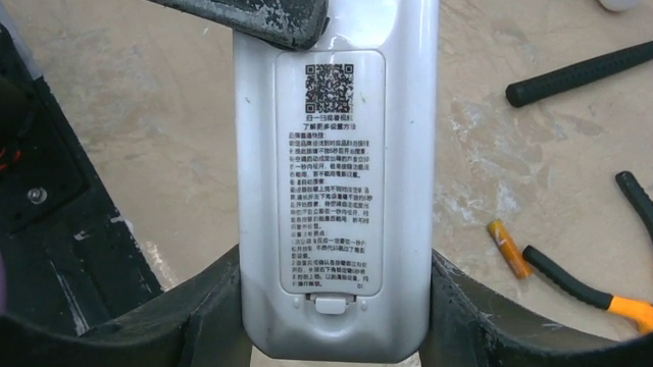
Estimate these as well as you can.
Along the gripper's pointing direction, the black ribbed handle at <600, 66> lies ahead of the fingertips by 21 centimetres.
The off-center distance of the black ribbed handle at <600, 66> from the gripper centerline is 20 centimetres right.
